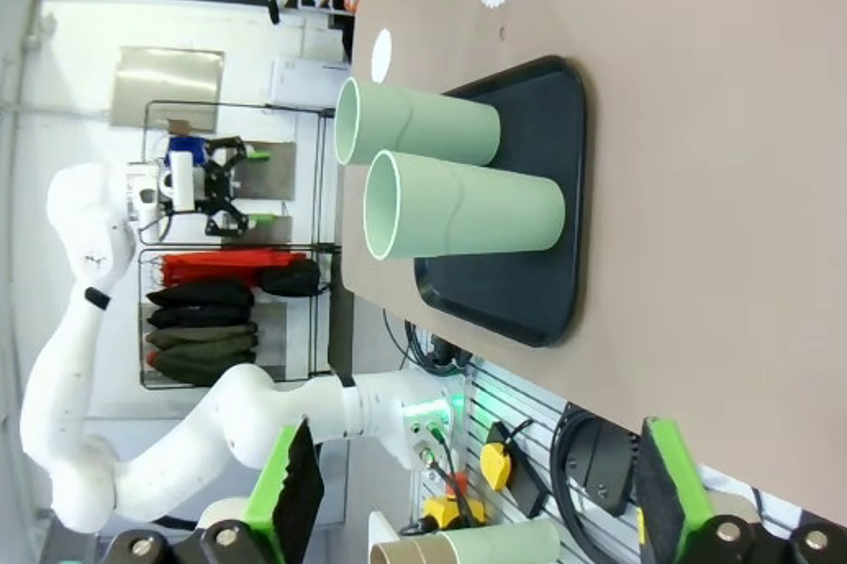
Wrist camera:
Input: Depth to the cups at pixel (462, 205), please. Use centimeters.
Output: Roughly 45.7 cm
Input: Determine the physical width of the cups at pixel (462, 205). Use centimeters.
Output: Roughly 7.5 cm
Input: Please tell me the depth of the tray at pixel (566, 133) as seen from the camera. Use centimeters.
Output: Roughly 50.7 cm
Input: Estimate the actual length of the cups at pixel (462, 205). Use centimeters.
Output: Roughly 17.4 cm
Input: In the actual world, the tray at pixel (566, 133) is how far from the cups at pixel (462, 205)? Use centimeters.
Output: Roughly 12.5 cm
